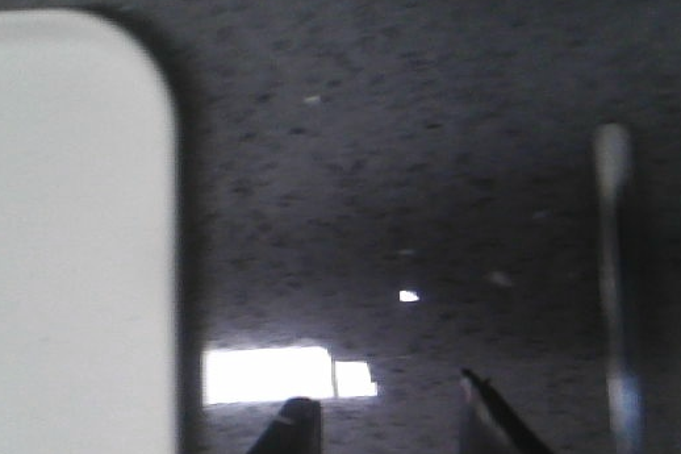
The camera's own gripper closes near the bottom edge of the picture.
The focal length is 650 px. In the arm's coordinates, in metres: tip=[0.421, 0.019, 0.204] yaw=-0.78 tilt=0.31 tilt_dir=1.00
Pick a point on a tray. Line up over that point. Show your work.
Tray: pixel (69, 253)
Spot straight below the gripper: (413, 350)
Error right in the image ≈ -0.105 m
Error up in the image ≈ 0.034 m
Image right, in the arm's axes = (cos(yaw), sin(yaw)) = (cos(-0.78), sin(-0.78)) = (0.711, -0.703)
Image up, in the arm's axes = (-sin(yaw), cos(yaw)) = (0.703, 0.711)
Move = error right * image right + error up * image up = -0.105 * (0.711, -0.703) + 0.034 * (0.703, 0.711) = (-0.051, 0.098) m
Goal = tip + move = (0.421, 0.019) + (-0.051, 0.098) = (0.370, 0.117) m
Distance to move = sqrt((-0.051)^2 + 0.098^2) = 0.110 m
Lined up before the move (within 0.02 m)? 0.110 >= 0.02, so no
